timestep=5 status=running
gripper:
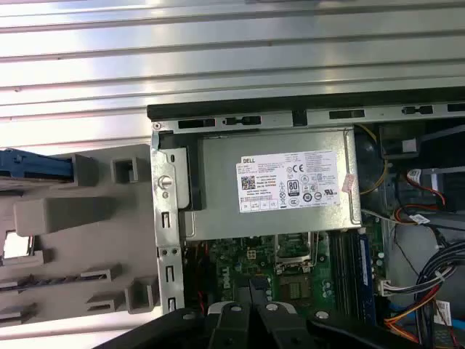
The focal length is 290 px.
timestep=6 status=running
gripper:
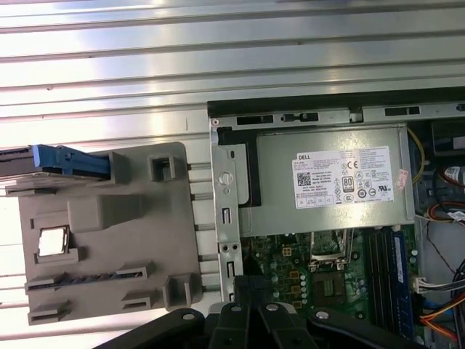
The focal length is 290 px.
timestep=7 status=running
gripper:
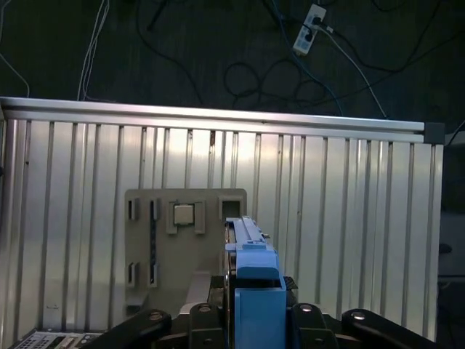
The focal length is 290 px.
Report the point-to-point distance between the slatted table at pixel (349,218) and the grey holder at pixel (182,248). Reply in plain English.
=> 299 millimetres
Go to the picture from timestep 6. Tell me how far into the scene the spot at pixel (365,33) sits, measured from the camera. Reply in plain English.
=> 388 millimetres or so.
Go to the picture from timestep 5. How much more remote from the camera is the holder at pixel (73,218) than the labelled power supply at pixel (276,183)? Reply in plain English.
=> The holder at pixel (73,218) is 52 millimetres farther back.
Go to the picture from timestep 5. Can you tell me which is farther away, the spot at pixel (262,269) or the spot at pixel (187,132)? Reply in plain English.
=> The spot at pixel (262,269), it's more distant.
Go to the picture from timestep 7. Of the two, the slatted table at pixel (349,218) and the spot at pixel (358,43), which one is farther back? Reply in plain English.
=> I'd go with the spot at pixel (358,43).
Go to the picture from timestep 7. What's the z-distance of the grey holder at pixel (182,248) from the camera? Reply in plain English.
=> I'd estimate 491 millimetres.
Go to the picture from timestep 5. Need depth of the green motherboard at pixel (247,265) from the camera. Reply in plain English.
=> Estimated at 356 millimetres.
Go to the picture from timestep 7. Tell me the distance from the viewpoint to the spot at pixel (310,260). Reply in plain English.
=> 506 millimetres, roughly.
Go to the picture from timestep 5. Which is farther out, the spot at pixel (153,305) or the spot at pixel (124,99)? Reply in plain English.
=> The spot at pixel (124,99) is deeper.
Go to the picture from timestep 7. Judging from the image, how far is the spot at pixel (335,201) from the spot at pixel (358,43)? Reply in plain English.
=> It's about 1184 millimetres.
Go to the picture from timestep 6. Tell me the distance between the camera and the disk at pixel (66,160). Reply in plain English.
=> The camera is 243 millimetres from the disk at pixel (66,160).
